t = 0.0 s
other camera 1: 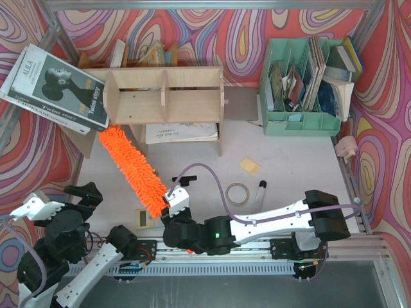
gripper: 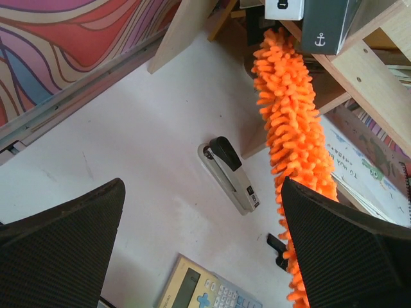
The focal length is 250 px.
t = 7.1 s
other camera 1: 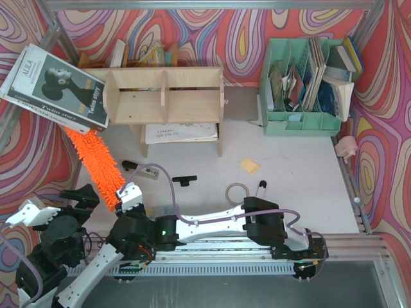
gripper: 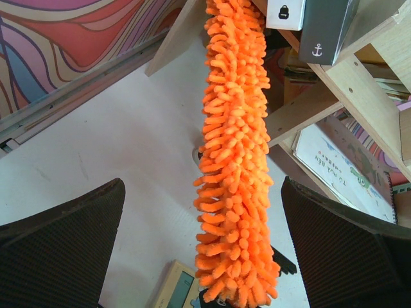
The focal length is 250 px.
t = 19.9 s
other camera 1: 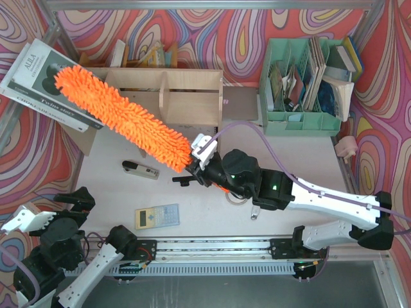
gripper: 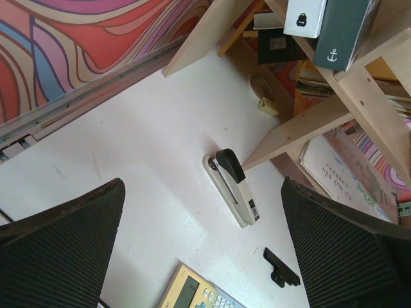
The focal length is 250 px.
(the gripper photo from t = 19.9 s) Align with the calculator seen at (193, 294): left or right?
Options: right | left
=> left
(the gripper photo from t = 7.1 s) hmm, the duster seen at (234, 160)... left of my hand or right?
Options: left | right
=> right
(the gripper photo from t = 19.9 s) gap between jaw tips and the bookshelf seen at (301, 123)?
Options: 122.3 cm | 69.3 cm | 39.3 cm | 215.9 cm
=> 39.3 cm
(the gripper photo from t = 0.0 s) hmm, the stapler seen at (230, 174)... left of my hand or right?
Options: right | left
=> right
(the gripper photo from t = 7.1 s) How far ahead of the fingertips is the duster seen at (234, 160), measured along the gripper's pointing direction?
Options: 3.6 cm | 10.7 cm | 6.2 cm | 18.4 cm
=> 6.2 cm
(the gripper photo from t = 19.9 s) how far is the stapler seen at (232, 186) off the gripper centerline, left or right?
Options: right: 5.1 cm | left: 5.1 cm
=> right: 5.1 cm
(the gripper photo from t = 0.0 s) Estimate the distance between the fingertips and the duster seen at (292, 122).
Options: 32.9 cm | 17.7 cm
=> 17.7 cm
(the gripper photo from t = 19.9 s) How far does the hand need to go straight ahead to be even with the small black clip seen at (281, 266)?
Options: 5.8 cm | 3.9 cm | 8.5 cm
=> 5.8 cm
